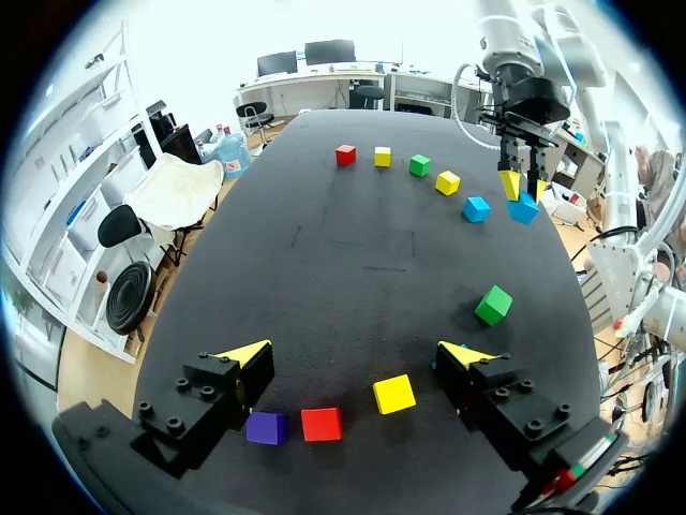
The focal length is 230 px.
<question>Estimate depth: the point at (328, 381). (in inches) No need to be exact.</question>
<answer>Close to 8 inches.</answer>
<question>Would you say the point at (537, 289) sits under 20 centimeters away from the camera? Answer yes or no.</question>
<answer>No</answer>
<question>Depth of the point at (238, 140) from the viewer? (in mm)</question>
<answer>Maybe 1558 millimeters.</answer>
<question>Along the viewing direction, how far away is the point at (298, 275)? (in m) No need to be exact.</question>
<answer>0.28 meters or so.</answer>
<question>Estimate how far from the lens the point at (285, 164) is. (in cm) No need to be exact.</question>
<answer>I'd say 44 centimeters.</answer>
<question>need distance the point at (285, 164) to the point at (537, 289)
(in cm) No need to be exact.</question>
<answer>The distance is about 52 centimeters.</answer>
